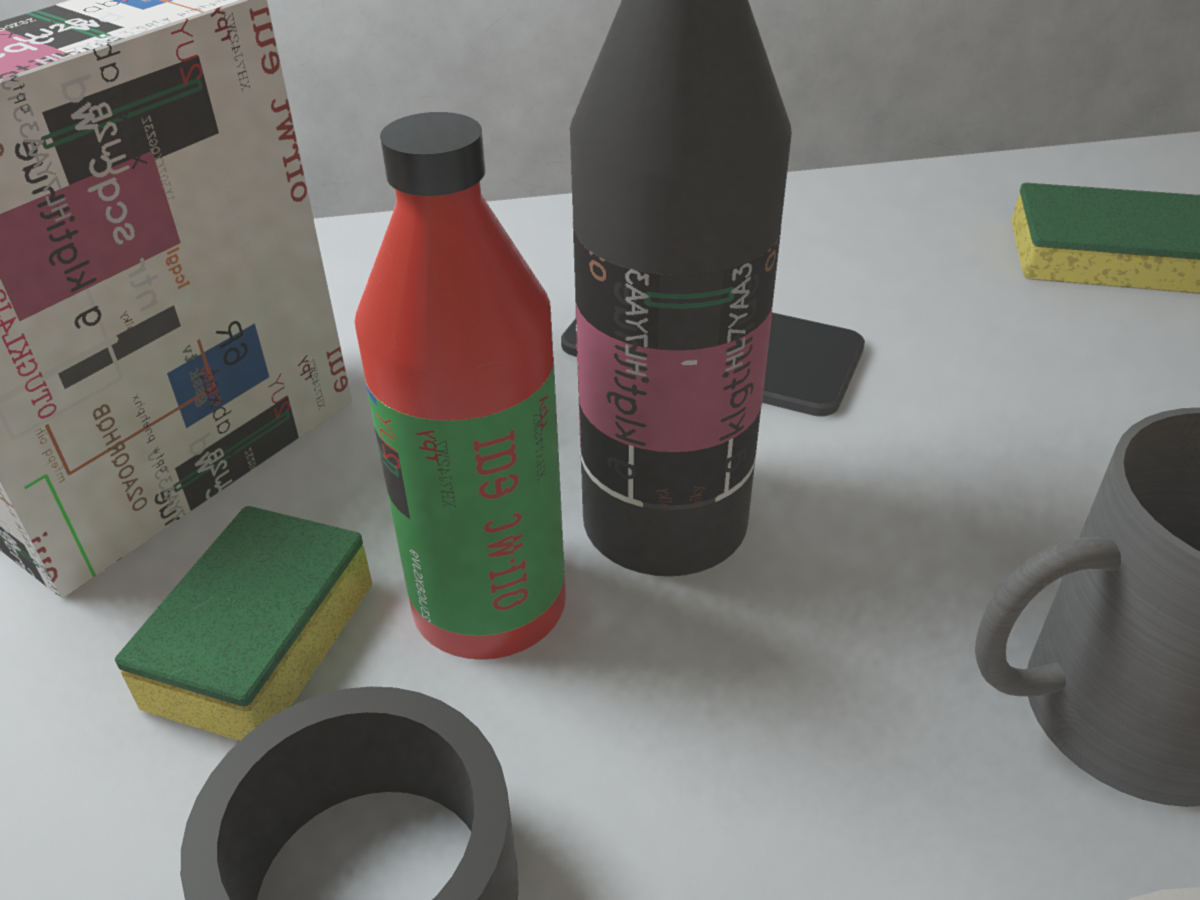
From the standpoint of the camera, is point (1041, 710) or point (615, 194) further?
point (1041, 710)

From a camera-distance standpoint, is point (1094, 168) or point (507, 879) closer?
point (507, 879)

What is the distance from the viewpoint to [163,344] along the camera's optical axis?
0.436 meters

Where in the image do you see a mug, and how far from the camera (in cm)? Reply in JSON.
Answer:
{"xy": [1119, 622], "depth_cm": 33.6}

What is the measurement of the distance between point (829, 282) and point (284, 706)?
1.321ft

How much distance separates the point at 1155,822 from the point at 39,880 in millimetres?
381

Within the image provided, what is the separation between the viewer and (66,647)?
424 millimetres

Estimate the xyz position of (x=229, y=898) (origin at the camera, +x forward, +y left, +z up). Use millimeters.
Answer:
(300, 107, -129)

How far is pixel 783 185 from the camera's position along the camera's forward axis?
0.356 meters

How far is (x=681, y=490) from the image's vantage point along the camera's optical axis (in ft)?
1.368

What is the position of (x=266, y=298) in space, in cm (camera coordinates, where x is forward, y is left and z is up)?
(47.2, 15.1, 6.9)

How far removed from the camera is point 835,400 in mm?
529

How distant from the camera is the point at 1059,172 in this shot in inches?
29.04

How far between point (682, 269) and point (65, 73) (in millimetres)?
225

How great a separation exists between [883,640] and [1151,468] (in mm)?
120

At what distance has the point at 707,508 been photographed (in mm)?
427

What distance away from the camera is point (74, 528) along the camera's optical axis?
1.428 ft
